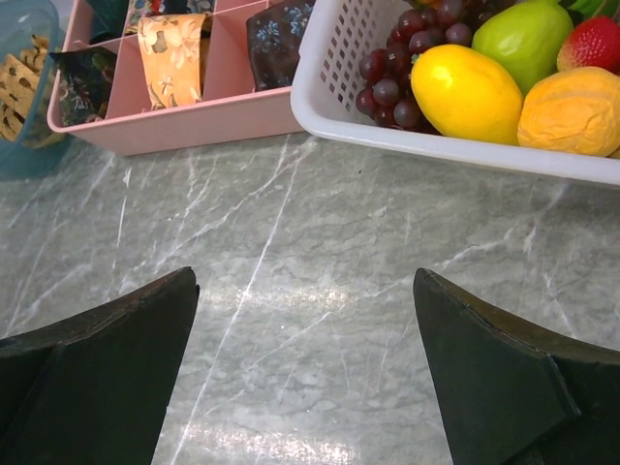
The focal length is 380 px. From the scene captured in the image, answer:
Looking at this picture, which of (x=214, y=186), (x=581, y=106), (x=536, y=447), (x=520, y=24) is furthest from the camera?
(x=214, y=186)

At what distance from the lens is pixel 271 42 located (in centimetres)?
32.7

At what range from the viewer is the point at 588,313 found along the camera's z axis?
27.5 cm

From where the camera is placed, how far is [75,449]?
0.258ft

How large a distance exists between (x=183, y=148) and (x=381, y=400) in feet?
1.102

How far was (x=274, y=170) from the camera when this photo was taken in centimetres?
39.0

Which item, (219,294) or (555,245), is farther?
(219,294)

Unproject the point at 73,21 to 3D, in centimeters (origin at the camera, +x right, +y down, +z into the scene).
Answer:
(-27.5, -23.6, 42.6)

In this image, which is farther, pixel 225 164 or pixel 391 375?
pixel 225 164

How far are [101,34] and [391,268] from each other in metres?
0.408

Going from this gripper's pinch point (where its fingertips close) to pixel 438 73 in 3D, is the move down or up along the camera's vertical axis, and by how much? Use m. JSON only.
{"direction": "up", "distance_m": 0.123}

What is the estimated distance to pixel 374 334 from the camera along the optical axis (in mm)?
319

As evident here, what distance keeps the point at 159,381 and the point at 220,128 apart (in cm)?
30.6

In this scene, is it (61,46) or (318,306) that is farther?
(61,46)

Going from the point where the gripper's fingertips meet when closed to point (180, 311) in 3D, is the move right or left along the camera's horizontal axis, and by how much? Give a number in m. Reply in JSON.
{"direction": "left", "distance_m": 0.042}

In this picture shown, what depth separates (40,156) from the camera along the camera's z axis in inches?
18.56

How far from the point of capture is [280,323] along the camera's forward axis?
1.139ft

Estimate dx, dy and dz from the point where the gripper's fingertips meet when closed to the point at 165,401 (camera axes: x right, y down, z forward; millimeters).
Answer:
(-43, 36, -30)

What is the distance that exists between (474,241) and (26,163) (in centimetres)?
51.8

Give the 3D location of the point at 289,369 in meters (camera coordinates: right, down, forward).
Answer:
(-0.025, 0.122, 0.334)

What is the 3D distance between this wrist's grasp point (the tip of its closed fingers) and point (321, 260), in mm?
201

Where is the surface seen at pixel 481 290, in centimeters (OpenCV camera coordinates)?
(13.1, 4.7, 30.1)

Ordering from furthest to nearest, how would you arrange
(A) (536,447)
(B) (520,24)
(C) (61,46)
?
(C) (61,46), (B) (520,24), (A) (536,447)

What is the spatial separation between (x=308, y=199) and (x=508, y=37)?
0.677ft

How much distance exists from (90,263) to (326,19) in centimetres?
36.8

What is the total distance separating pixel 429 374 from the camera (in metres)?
0.298

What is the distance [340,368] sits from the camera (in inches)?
12.61
